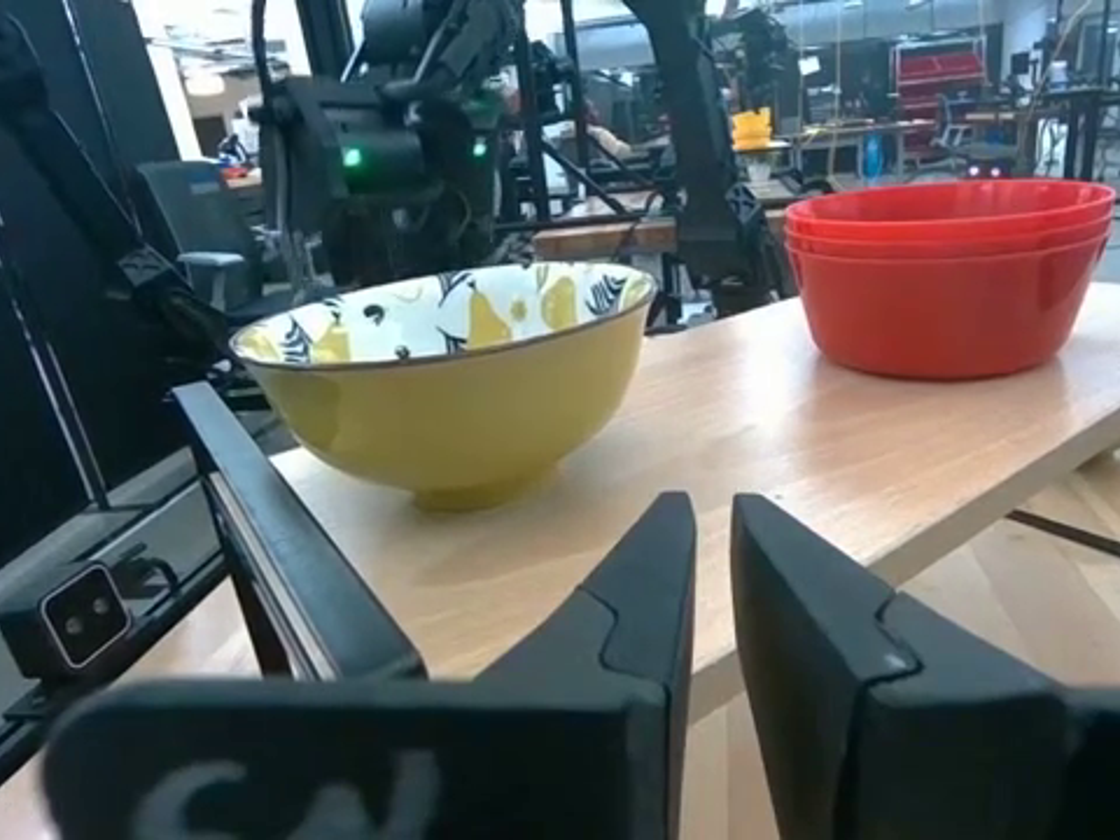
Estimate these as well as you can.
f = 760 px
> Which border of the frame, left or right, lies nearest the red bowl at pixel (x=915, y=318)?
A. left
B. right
B
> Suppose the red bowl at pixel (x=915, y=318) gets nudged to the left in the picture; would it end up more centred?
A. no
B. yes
B
